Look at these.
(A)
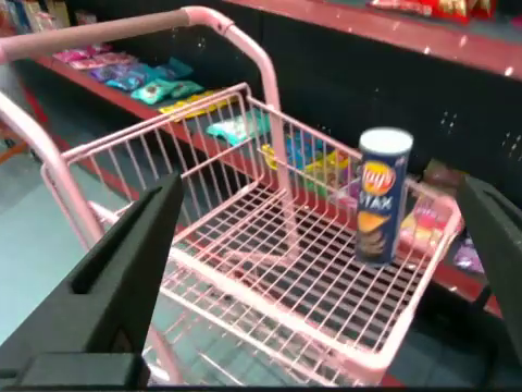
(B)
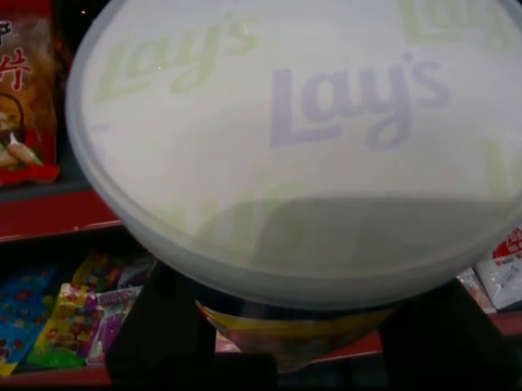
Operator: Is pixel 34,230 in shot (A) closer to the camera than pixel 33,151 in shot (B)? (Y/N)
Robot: N
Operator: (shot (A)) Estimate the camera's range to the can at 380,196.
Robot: 0.479 m
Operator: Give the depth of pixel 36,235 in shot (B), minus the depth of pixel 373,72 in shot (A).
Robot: -0.533 m
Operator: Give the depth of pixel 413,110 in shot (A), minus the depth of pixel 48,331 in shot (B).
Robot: 0.182 m
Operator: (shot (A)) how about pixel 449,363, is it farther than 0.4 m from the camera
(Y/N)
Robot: Y
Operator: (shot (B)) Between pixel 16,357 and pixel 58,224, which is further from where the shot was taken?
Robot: pixel 16,357
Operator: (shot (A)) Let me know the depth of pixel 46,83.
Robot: 2.230 m
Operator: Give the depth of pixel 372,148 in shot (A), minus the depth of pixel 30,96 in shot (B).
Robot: 0.065 m
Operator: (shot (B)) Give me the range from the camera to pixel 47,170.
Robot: 0.364 m
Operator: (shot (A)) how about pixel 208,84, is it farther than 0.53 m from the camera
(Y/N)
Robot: Y
